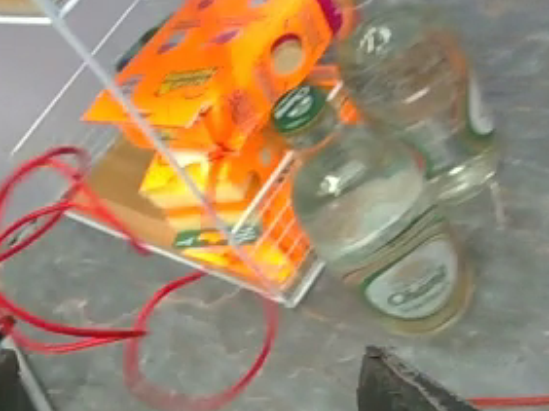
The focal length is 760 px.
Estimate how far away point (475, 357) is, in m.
0.408
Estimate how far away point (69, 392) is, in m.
0.577
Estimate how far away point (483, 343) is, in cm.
40.9
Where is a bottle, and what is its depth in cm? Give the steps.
Pixel: (363, 199)
Endpoints: (310, 238), (426, 179)
Span in pixels = sqrt((426 - 310)**2 + (238 - 179)**2) = 130 px
Physical span ~ 6.2 cm
Distance = focal length * physical span / span in pixels = 760 * 6.2 / 130 = 36.2 cm
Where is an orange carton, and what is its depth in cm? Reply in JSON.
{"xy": [254, 28], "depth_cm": 43.5}
